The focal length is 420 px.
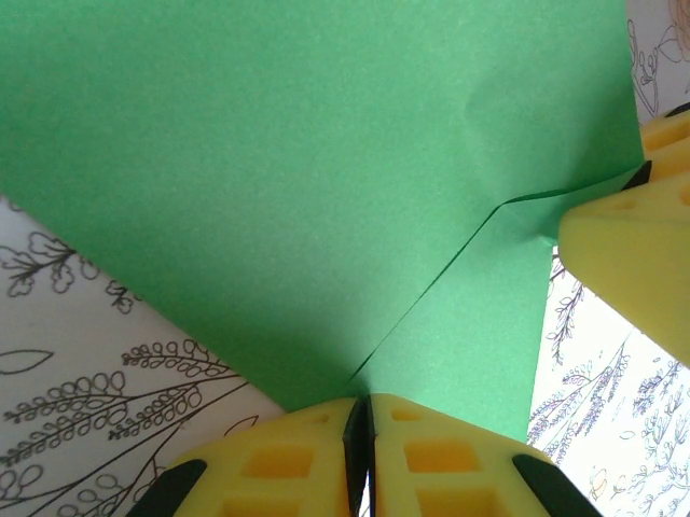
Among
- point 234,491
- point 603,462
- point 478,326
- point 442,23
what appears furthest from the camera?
point 603,462

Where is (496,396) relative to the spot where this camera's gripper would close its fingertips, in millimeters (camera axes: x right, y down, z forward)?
(39, 3, 20)

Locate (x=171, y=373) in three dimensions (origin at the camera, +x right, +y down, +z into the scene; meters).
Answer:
(-0.029, 0.019, 0.070)

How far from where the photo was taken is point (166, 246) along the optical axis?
0.211 feet

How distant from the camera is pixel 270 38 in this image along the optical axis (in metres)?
0.065

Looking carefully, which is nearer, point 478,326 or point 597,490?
point 478,326

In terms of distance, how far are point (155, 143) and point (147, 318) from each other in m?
0.027

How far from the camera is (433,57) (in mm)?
80

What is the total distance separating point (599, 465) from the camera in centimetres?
16.0

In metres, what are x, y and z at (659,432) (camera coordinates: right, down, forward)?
(0.138, 0.077, 0.185)

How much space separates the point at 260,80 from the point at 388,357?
60 millimetres

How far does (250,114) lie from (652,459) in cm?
22.5

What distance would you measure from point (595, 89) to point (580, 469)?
0.433 ft

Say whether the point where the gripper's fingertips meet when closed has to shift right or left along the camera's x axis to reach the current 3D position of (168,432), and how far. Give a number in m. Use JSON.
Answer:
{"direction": "left", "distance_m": 0.033}

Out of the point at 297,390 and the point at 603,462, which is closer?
the point at 297,390

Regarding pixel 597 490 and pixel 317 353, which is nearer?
pixel 317 353

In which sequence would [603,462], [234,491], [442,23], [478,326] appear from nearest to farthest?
[234,491] → [442,23] → [478,326] → [603,462]

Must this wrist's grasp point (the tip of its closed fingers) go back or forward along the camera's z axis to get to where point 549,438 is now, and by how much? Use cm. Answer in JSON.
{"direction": "forward", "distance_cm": 4.3}

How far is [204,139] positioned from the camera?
6.4 centimetres

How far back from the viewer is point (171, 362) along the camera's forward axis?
6.9 cm

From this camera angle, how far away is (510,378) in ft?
0.379

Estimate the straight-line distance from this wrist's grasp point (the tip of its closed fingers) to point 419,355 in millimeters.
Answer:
19

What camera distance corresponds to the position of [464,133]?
0.290 ft

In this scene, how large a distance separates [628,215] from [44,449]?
0.110 metres

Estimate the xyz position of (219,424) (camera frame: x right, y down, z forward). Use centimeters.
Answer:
(-2.3, 3.0, 7.6)

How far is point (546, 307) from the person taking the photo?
0.383 ft

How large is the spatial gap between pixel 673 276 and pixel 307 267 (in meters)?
0.068
